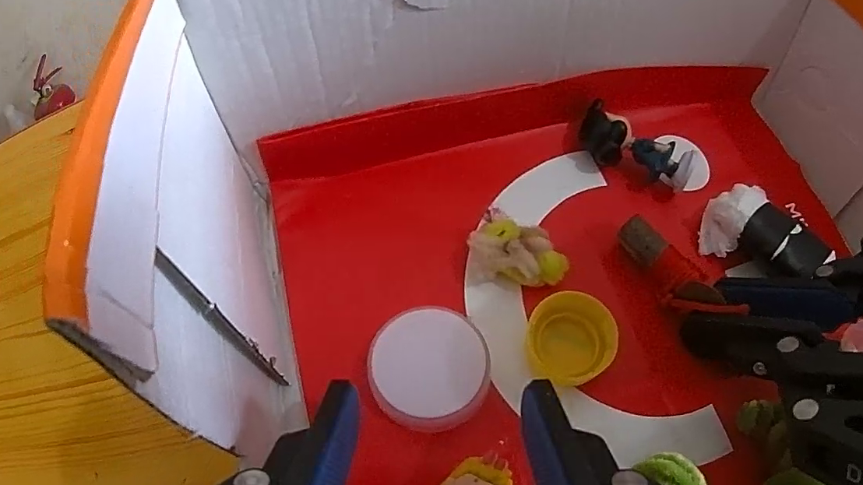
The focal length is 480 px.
Suppose the yellow cap at 571,339 got nudged directly away from the white round lid. Would it move to the left or right in the image?
Answer: right
To touch the yellow cap at 571,339 and then the white round lid, should the gripper travel to the left or right?
Answer: left
